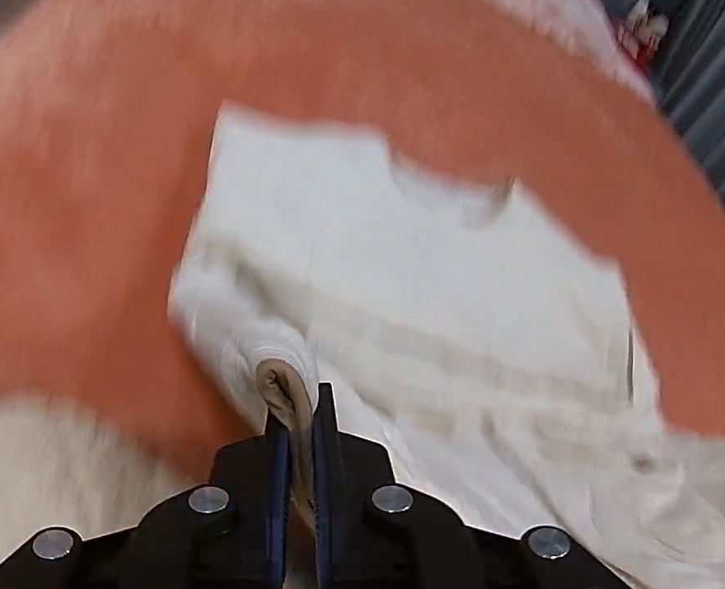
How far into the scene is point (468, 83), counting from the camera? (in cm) About 88.3 centimeters.
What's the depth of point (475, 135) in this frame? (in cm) Looks like 76.6 centimeters.
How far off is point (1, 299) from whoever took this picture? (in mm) Roughly 307 millimeters from the viewpoint.
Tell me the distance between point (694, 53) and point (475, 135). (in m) roughly 2.052 meters
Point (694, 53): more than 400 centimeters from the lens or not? No
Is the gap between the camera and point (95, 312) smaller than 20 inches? Yes
